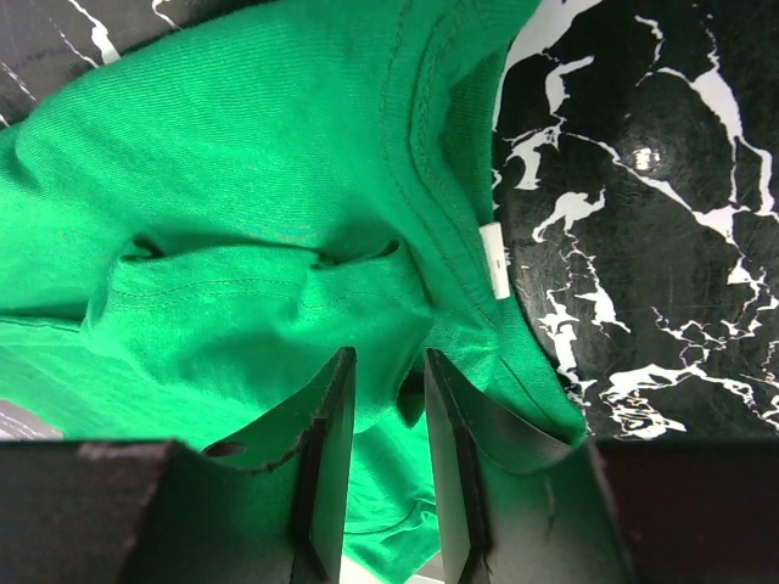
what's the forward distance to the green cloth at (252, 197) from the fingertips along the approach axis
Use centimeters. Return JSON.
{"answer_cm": 3.9}
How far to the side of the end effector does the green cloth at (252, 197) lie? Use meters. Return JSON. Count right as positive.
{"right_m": -0.043}
